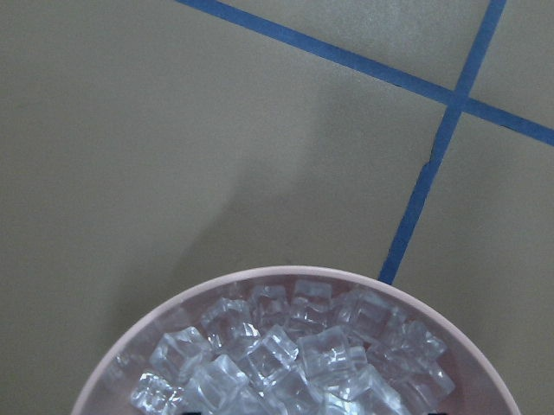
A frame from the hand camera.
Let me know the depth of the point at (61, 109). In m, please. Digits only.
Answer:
0.270
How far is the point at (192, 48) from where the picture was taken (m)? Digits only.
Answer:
0.268
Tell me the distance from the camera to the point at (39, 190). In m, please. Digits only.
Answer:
0.270
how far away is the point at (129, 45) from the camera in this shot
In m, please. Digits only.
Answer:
0.270
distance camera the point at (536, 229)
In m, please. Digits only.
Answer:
0.258
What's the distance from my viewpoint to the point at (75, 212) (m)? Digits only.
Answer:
0.269
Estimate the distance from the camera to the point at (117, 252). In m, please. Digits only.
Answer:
0.267
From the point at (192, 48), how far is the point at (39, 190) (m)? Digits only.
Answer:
0.141
